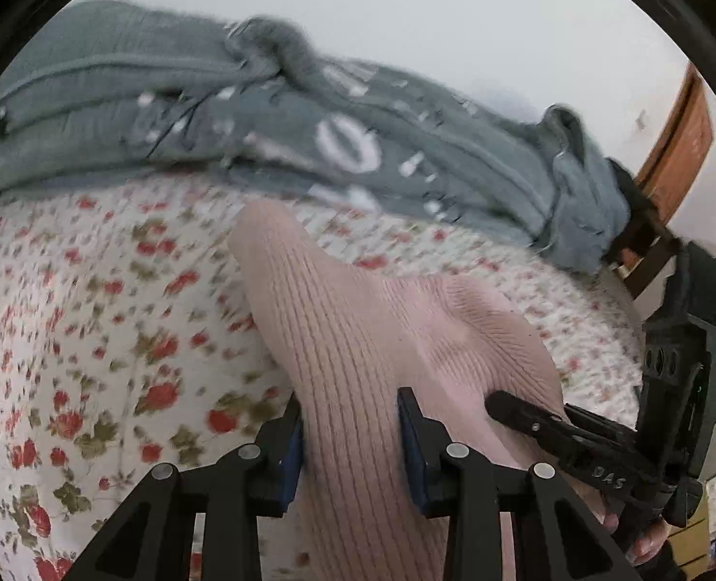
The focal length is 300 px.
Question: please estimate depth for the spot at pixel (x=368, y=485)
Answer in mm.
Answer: Estimated at 79 mm.

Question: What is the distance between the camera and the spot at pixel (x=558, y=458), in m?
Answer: About 0.115 m.

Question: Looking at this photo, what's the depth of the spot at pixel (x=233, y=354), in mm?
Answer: Its depth is about 191 mm.

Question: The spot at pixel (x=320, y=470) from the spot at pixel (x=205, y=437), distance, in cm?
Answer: Roughly 10.2 cm in a straight line.

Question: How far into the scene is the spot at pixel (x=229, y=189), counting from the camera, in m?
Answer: It's about 0.339 m away.

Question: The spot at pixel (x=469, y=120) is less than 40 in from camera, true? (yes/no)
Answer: Yes

